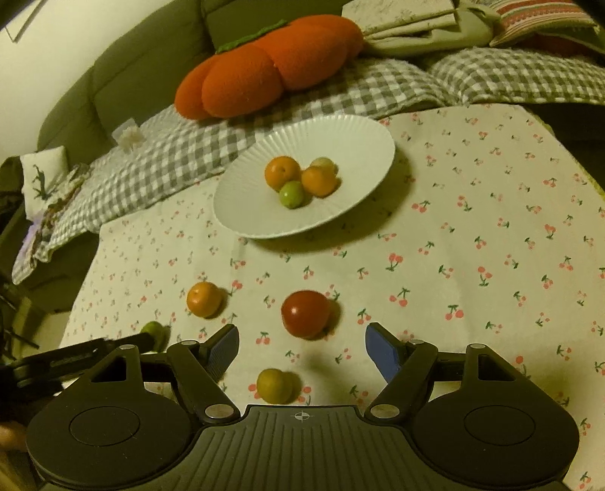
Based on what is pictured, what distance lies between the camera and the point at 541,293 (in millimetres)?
158

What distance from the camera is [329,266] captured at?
0.25 meters

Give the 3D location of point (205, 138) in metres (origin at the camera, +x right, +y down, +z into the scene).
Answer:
(-0.164, -0.206, 0.423)

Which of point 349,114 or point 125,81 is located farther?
point 125,81

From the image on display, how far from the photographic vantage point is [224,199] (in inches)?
12.42

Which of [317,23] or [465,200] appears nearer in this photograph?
[465,200]

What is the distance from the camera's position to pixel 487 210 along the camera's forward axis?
219 millimetres

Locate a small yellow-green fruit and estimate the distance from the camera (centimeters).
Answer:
(272, 385), 18.0 centimeters

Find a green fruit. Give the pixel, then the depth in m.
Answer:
(155,332), 0.260 m

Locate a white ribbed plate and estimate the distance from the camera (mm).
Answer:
(351, 139), 316 mm

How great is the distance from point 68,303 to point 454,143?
1.40m

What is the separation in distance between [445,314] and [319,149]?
254 mm

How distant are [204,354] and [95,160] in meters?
1.26

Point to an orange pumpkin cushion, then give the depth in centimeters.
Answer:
(264, 68), 33.1 centimeters

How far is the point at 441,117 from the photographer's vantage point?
30.4 cm

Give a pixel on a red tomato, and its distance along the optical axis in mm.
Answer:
(305, 313), 200 mm

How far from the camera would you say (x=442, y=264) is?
20.9 cm

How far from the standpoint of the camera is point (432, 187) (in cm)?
26.2

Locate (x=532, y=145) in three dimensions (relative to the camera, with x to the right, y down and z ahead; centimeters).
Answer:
(26.9, -13.6, 22.9)

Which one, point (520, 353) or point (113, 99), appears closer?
point (520, 353)

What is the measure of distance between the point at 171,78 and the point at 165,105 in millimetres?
99

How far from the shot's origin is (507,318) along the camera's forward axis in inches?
6.38
